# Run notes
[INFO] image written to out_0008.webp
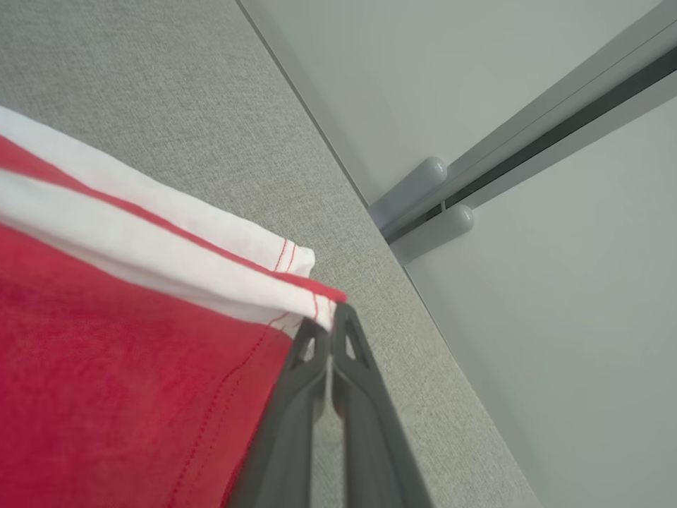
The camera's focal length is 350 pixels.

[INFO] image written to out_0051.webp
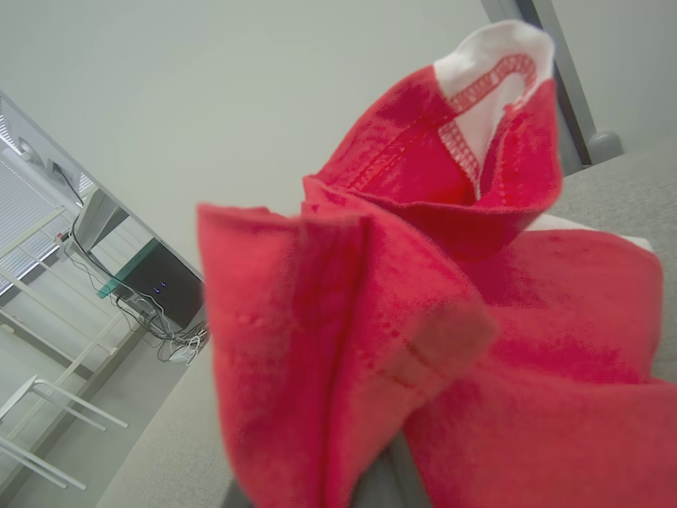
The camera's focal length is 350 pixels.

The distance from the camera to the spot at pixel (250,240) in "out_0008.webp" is 16.1 cm.
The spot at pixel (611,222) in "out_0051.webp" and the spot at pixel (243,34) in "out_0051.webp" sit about 61.1 cm from each other.
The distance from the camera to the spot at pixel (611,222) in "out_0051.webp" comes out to 22.1 cm.
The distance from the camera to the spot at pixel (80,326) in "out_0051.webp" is 226.4 cm.
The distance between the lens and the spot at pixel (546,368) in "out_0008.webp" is 47.1 cm.
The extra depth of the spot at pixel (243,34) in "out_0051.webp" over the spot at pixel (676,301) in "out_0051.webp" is 44.6 cm.
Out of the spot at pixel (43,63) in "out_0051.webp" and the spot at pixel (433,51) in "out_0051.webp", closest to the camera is the spot at pixel (433,51) in "out_0051.webp".
